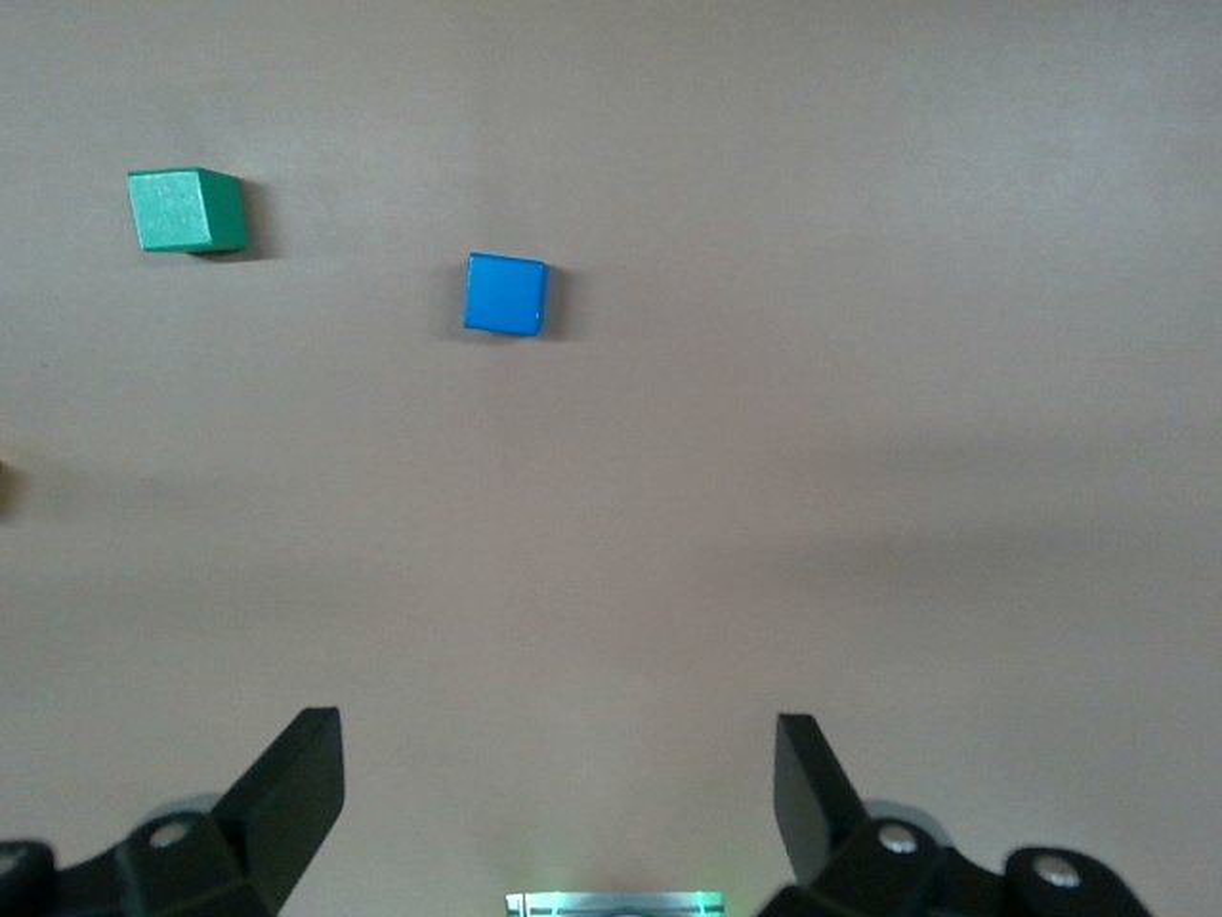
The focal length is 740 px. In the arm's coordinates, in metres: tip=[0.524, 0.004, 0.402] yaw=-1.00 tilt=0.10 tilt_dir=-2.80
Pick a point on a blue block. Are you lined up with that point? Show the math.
Blue block: at (506, 287)
Going straight down, the gripper lands at: (607, 430)
Gap right in the picture ~ -0.065 m
Gap up in the picture ~ 0.104 m
Picture right, in the arm's axes = (cos(yaw), sin(yaw)) = (cos(-1.00), sin(-1.00)) = (0.540, -0.841)
Picture up, in the arm's axes = (-sin(yaw), cos(yaw)) = (0.841, 0.540)
Move = gap right * picture right + gap up * picture up = -0.065 * (0.540, -0.841) + 0.104 * (0.841, 0.540) = (0.052, 0.111) m
New position = tip + move = (0.524, 0.004) + (0.052, 0.111) = (0.576, 0.115) m
Length of the move = sqrt(0.052**2 + 0.111**2) = 0.123 m
Lined up (within 0.02 m)? 0.123 >= 0.02, so no
